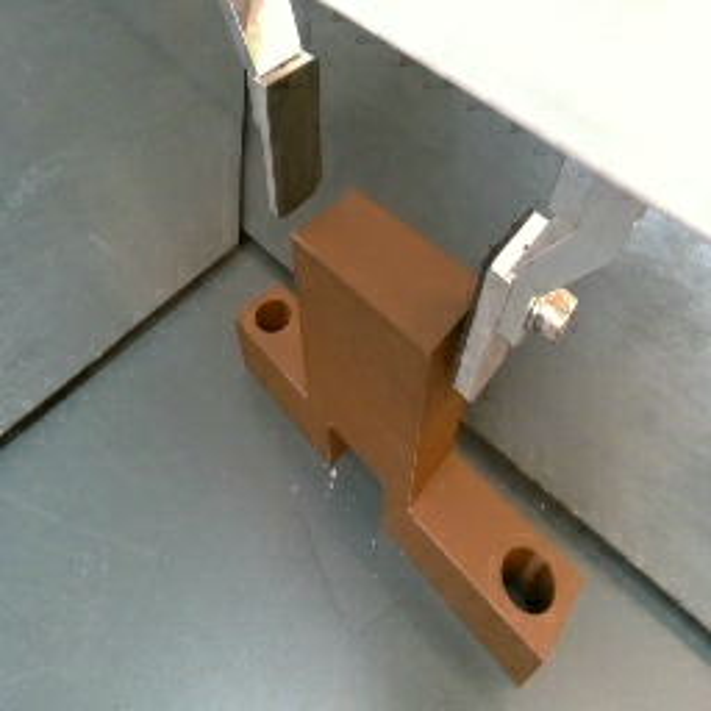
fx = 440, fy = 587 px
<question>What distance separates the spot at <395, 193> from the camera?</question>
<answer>~24.1 cm</answer>
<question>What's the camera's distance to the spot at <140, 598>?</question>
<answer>~18.8 cm</answer>
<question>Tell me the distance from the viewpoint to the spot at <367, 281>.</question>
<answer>~13.6 cm</answer>
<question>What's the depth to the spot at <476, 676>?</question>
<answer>~17.0 cm</answer>
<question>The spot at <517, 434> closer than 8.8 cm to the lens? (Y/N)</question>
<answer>N</answer>
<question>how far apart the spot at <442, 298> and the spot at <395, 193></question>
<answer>~12.3 cm</answer>
